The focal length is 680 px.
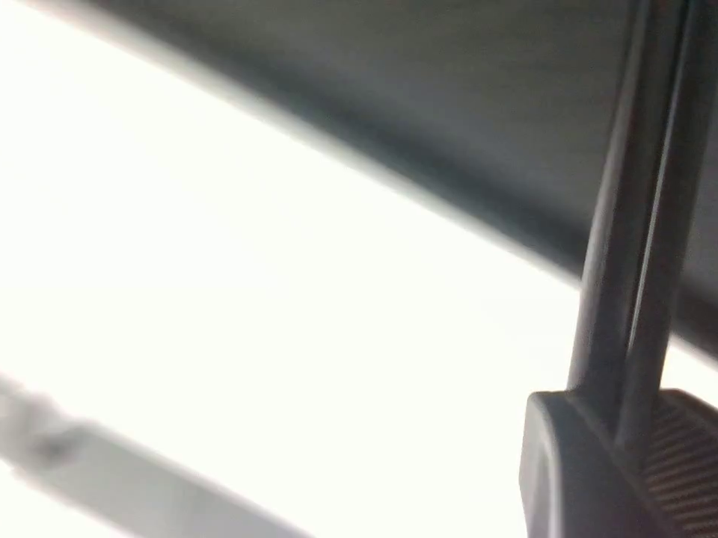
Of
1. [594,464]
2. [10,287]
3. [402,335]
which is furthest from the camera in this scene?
[10,287]

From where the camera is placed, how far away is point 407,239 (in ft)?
0.716

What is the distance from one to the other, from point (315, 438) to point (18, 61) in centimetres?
17.6

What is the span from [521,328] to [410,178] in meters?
0.061

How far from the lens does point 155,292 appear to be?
262 mm

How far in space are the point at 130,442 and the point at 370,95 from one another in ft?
0.662

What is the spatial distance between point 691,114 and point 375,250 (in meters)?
0.132

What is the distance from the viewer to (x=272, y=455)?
0.284 m

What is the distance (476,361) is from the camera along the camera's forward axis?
233 mm

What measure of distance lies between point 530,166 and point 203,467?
198 millimetres

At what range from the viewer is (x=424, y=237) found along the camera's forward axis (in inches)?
8.50

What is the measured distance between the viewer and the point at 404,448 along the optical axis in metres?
0.261

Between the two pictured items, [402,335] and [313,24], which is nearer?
[313,24]

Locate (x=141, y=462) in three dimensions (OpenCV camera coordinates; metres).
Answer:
(-0.101, 0.091, 0.313)

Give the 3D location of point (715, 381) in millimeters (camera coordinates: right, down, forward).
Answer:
(108, 34, 209)

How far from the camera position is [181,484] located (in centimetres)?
31.1

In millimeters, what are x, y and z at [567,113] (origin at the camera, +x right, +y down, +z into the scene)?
(56, -41, 185)

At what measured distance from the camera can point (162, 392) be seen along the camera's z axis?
11.28 inches

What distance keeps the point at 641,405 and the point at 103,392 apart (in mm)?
248

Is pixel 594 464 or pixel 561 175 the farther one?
pixel 561 175

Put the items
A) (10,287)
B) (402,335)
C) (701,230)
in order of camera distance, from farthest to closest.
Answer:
(10,287) → (402,335) → (701,230)

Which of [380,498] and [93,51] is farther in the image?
[380,498]

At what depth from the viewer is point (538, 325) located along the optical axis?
0.718 feet
